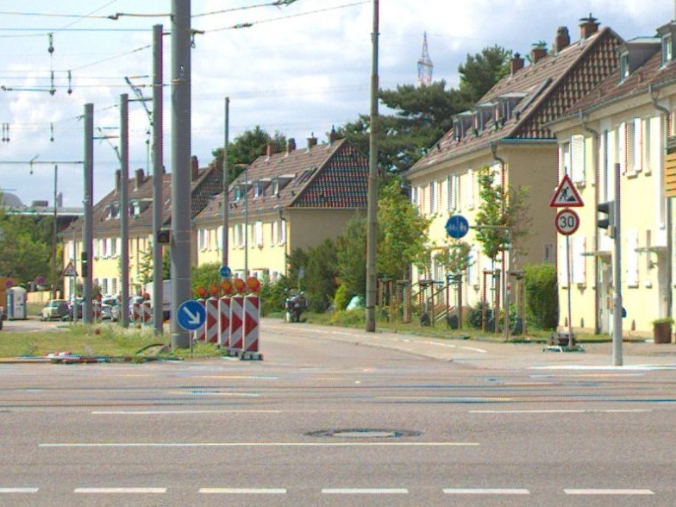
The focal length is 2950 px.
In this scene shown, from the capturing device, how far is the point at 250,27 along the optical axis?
170ft

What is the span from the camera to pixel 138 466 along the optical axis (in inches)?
726

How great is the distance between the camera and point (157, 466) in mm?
18459

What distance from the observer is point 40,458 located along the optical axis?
62.3 feet

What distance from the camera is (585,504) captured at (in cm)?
1655

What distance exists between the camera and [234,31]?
2054 inches
